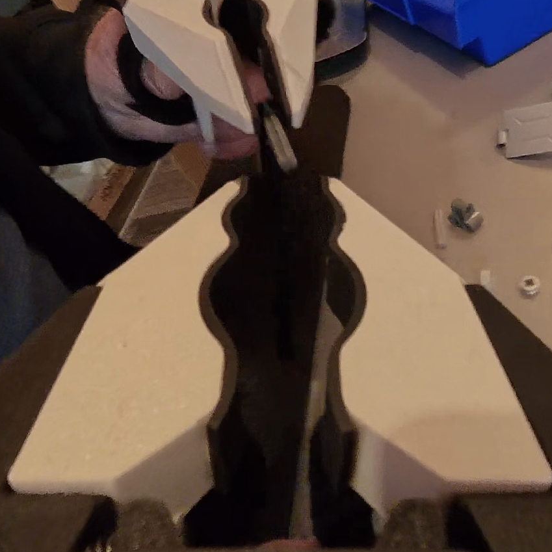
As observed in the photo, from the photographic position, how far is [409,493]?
2.74 inches

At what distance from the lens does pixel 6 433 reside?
0.232ft

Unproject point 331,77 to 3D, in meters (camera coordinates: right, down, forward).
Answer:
(0.045, -0.161, 0.406)

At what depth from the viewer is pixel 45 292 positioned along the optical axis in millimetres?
259

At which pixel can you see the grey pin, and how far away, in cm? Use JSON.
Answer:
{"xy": [281, 145], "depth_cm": 12.8}

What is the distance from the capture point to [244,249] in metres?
0.290

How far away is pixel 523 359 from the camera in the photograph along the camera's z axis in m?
0.080

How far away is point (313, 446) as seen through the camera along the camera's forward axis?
22.4 centimetres

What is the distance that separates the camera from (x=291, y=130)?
342 millimetres

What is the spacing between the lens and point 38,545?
0.060 metres
